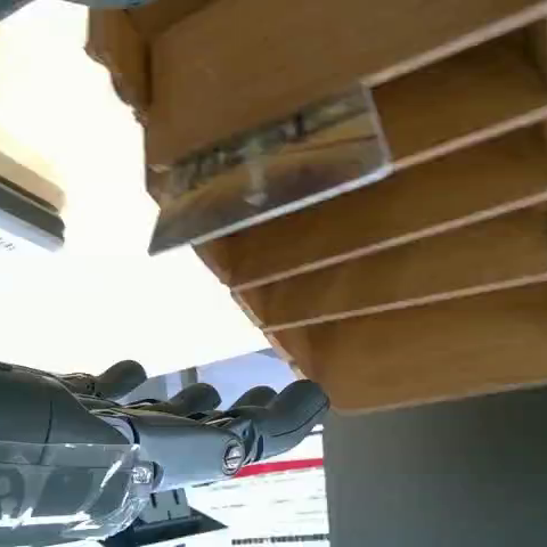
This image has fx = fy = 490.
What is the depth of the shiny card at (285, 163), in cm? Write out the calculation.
Actual size ≈ 5.4 cm
Edge pixels: (159, 215), (380, 125)
Apparent size = √((380 − 159)² + (215 − 125)²) = 239 px
Depth = focal length × actual size ÷ apparent size = 490 × 5.4 ÷ 239 = 11.1 cm
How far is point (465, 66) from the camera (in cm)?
12.9
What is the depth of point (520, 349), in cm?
18.7
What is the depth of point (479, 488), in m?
0.231
